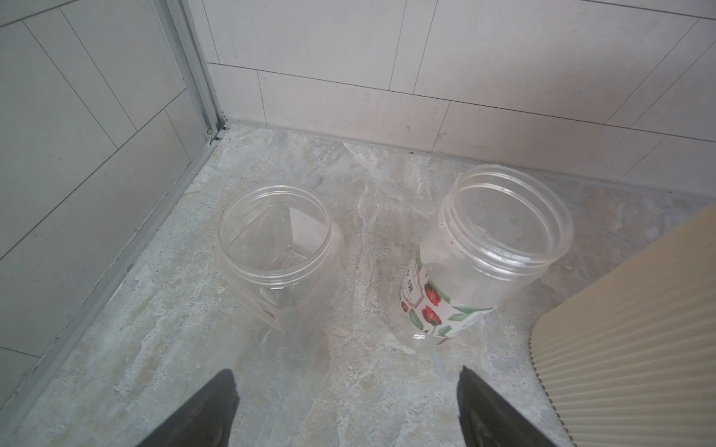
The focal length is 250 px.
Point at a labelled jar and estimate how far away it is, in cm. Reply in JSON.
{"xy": [451, 284], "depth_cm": 14.9}
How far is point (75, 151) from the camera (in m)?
0.246
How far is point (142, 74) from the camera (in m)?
0.305
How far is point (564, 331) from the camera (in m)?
0.211
